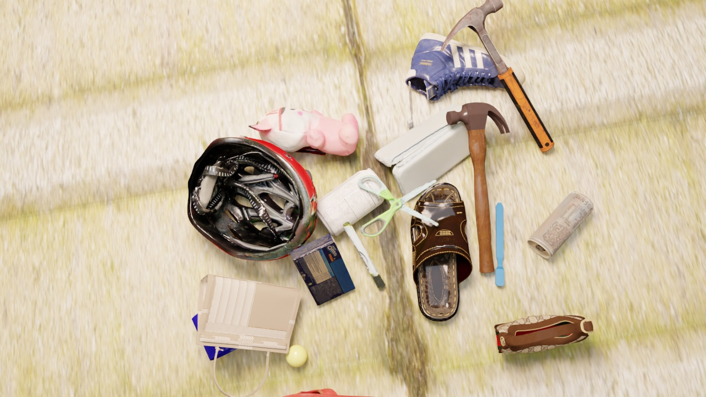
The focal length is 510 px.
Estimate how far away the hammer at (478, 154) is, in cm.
96.2
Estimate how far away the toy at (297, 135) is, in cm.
101.4
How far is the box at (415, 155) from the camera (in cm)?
102.4
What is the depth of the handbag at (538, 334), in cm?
88.4
